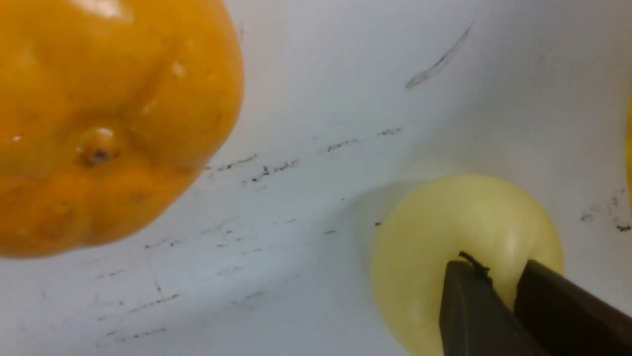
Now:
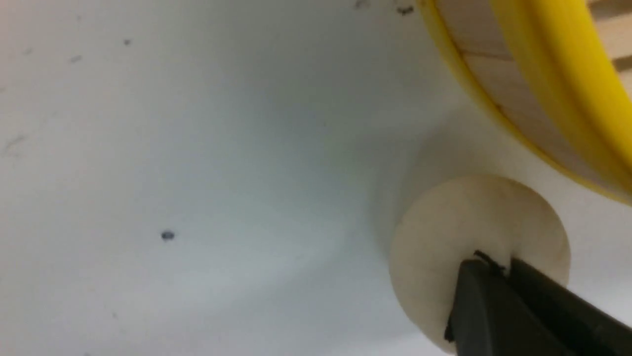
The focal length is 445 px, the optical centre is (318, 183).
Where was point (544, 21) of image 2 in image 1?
out of view
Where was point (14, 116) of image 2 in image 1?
[260, 276]
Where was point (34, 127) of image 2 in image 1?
[274, 287]
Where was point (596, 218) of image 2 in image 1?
out of view
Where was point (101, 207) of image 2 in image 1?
out of view
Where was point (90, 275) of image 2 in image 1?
out of view
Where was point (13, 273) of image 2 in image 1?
out of view
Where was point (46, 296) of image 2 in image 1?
out of view
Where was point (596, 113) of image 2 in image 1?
out of view
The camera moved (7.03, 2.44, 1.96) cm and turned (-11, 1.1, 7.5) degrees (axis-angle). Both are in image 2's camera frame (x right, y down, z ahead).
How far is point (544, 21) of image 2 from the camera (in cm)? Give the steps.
In image 1: out of view, so can't triangulate
Estimated depth ≈ 6.9 cm
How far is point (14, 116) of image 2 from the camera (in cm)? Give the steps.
In image 1: (260, 276)
Lens distortion: small
Without the rotation = (260, 276) rotated by (11, -1.1, -7.5) degrees = (260, 197)
Disparity in x = 260 - 14 = 246 px
Pixels from centre = 260 - 318 = -58 px
Depth = (focal length * move right - pixels from centre * move ahead) / disparity = (445 * 7.03 - (-58) * 1.96) / 246 = (3128.35 - (-113.68)) / 246 = 3242.03 / 246 = 13.2 cm
